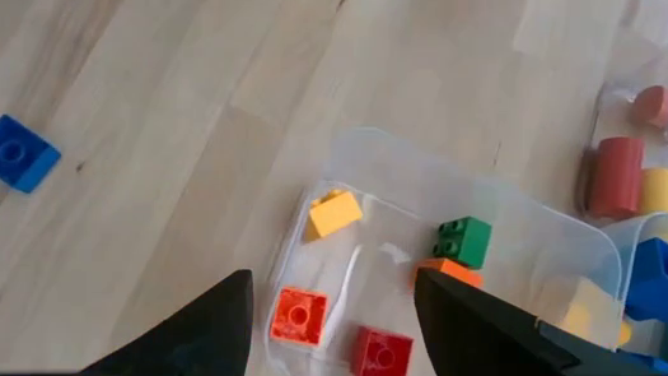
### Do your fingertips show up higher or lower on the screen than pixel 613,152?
lower

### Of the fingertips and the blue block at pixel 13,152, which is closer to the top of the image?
the blue block at pixel 13,152

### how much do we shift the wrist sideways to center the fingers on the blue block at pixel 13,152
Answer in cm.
17.3 to the left

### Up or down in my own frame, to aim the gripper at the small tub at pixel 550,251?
down

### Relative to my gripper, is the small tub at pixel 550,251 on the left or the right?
right

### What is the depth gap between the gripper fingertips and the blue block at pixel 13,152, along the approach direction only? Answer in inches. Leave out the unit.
5.6

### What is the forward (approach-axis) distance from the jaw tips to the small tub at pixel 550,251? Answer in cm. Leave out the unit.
20.4

